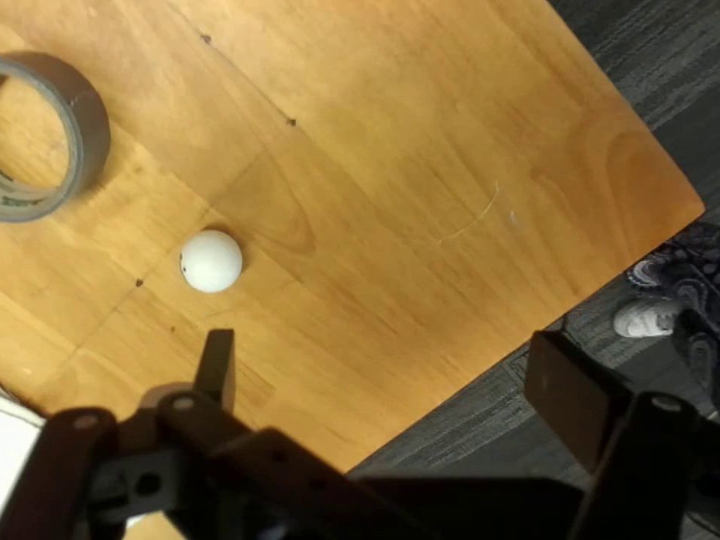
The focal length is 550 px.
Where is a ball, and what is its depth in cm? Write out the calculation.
Location: (212, 259)
Edge pixels: (211, 230), (211, 292)
Apparent size = 292 - 230 = 62 px
Actual size ≈ 3.9 cm
Distance from the camera = focal length * actual size / apparent size = 550 * 3.9 / 62 = 34.6 cm
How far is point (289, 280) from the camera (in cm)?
38.0
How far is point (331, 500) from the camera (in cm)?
8.1
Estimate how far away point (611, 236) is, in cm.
35.8
